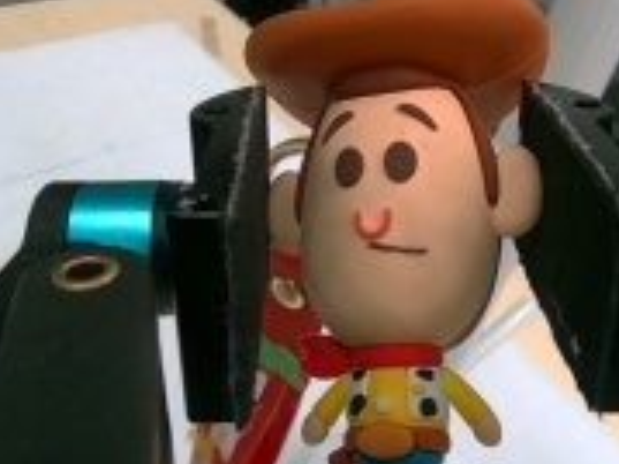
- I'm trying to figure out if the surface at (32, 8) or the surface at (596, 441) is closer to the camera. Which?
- the surface at (596, 441)
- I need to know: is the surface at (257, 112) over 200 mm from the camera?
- no
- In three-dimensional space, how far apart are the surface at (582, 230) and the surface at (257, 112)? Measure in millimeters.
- 43 mm
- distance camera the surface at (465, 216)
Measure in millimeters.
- 95 mm
